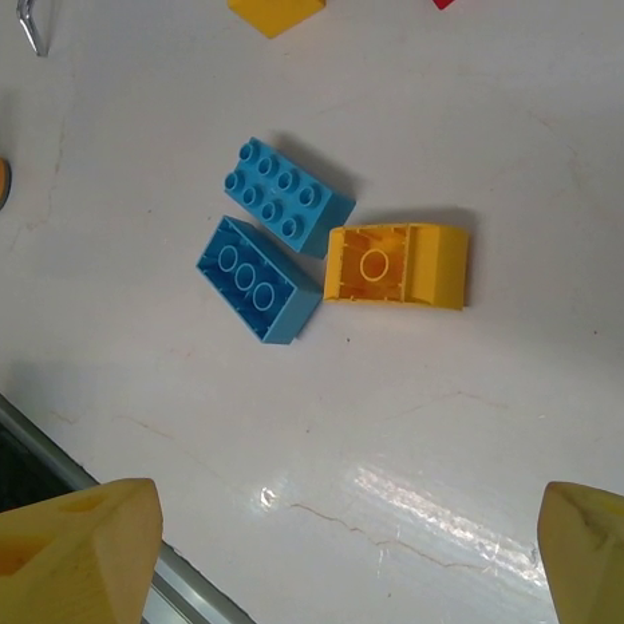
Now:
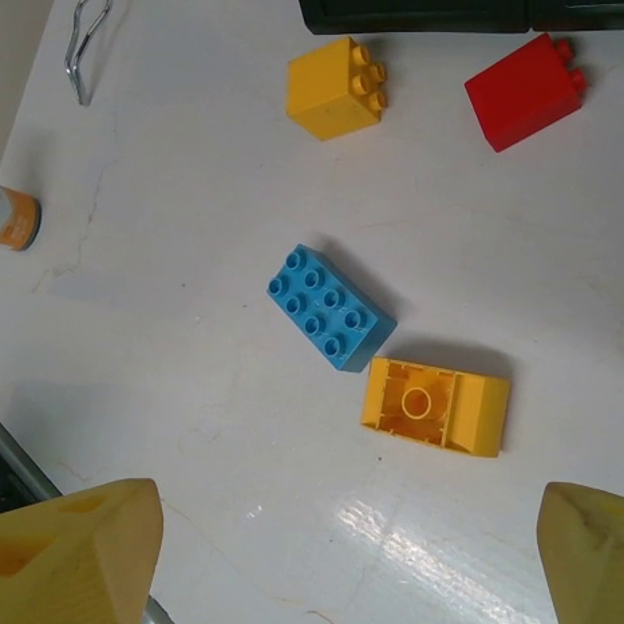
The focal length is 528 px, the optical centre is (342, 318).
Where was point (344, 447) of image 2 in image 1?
[313, 336]
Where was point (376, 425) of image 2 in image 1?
[337, 295]
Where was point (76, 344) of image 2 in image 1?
[54, 292]
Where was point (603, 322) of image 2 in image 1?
[557, 155]
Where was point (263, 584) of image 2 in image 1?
[246, 488]
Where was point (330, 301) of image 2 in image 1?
[284, 184]
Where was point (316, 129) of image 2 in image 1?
[261, 22]
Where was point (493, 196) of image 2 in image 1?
[440, 54]
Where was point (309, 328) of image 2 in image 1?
[266, 215]
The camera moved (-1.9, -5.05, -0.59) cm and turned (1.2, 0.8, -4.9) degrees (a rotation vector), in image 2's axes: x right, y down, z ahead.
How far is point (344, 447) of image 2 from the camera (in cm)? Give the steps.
Match in image 1: (313, 336)
Lens distortion: small
Corrected for the turn = (313, 336) rotated by (-1.2, -0.8, 4.9) degrees = (304, 344)
Shift in y = 344 − 447 = -103 px
Pixels from centre = 344 − 318 = 26 px
Depth = (focal length × move down − pixels from centre × move ahead) / shift = (528 × (-5.05) − 26 × (-0.59)) / (-103) = (-2666.4 − (-15.34)) / (-103) = -2651.06 / (-103) = 25.7 cm
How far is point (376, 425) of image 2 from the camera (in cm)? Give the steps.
Match in image 1: (337, 295)
Lens distortion: small
Corrected for the turn = (337, 295) rotated by (-1.2, -0.8, 4.9) degrees = (331, 305)
Shift in y = 305 − 425 = -120 px
Pixels from centre = 305 − 318 = -13 px
Depth = (focal length × move down − pixels from centre × move ahead) / shift = (528 × (-5.05) − (-13) × (-0.59)) / (-120) = (-2666.4 − 7.67) / (-120) = -2674.07 / (-120) = 22.3 cm
